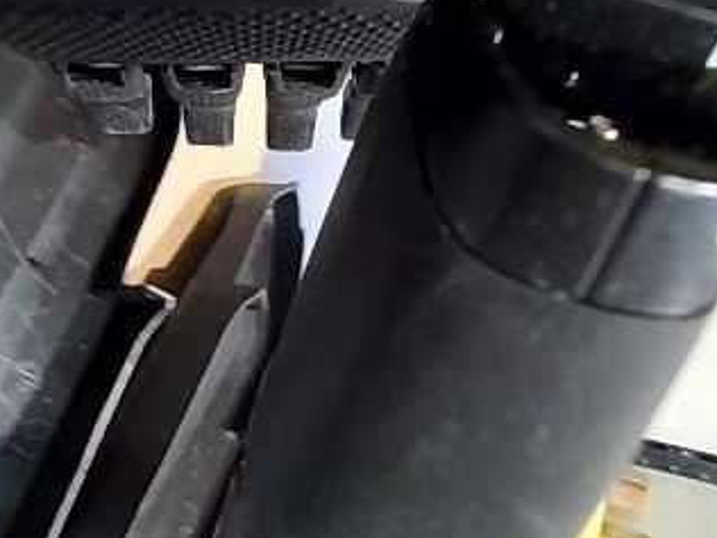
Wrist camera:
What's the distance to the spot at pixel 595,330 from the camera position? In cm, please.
About 6.7 centimeters.
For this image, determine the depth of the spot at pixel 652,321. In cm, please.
About 6.6 centimeters from the camera.
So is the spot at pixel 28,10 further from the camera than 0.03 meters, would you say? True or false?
true
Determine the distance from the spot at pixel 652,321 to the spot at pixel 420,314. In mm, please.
20 millimeters or so.
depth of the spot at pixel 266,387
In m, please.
Depth: 0.086 meters.
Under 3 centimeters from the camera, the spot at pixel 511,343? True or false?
false
